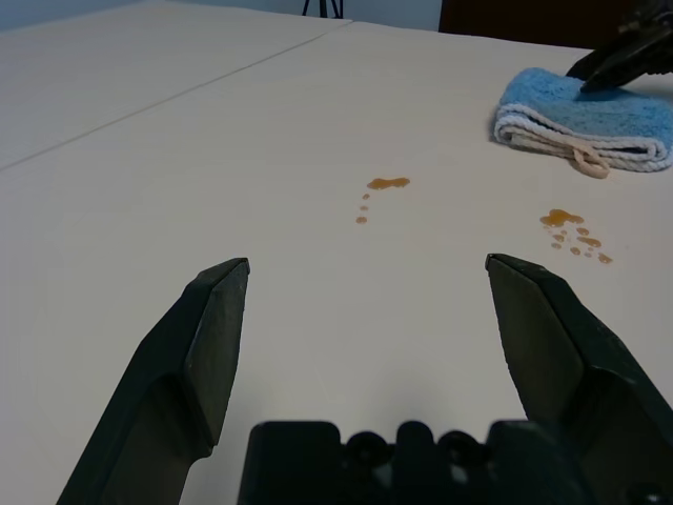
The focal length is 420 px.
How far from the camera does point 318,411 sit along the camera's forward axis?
7.44 inches

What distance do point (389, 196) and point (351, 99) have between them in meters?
0.221

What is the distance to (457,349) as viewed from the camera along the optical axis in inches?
8.55

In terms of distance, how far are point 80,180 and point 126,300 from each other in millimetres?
169

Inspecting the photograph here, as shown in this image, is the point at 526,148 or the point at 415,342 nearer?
the point at 415,342

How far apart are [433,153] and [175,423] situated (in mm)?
359

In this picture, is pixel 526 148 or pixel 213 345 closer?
pixel 213 345

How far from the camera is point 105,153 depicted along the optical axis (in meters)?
0.388

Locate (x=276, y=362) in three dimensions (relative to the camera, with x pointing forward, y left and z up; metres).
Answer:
(0.210, 0.031, -0.055)

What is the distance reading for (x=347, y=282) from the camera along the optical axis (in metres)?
0.256

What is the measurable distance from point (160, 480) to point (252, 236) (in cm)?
22.3

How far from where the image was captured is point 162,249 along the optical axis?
279mm

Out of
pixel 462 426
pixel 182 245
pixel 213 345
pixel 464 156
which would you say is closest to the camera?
pixel 213 345

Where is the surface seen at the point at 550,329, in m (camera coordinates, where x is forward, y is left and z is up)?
(0.088, -0.046, -0.016)

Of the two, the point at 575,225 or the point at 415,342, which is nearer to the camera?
the point at 415,342

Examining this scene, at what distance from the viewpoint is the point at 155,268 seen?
10.39 inches

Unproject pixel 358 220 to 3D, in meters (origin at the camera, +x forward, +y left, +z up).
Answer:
(0.308, -0.015, 0.025)

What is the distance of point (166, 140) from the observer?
412 mm

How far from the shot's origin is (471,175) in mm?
362

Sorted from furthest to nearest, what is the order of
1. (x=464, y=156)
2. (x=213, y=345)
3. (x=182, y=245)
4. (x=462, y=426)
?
(x=464, y=156), (x=182, y=245), (x=462, y=426), (x=213, y=345)

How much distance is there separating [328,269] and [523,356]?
0.174m

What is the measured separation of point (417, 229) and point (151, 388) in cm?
24.4

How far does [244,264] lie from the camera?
0.408 feet
